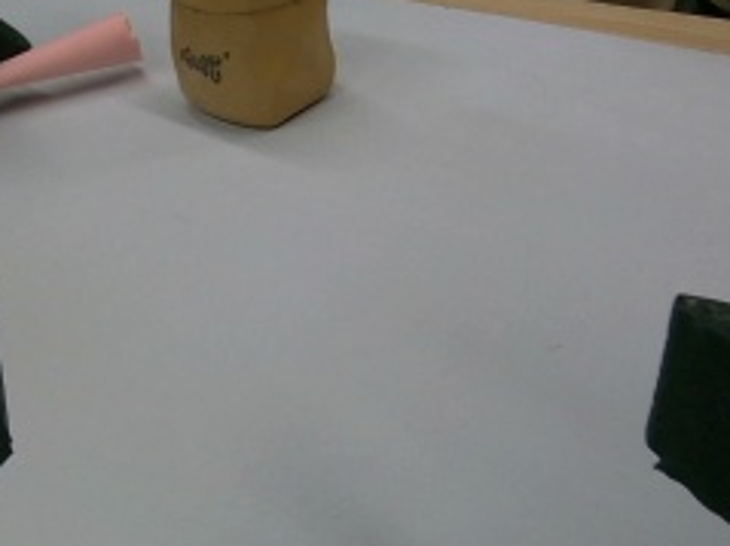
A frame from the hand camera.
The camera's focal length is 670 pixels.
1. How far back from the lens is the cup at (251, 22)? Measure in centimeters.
About 28.9 centimeters.
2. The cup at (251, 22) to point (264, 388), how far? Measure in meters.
About 0.172 meters.
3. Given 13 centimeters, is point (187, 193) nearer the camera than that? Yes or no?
No.
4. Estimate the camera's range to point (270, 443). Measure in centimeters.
About 18.5 centimeters.
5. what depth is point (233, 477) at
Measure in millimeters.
About 177 millimeters.
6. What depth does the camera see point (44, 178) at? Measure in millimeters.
About 304 millimeters.
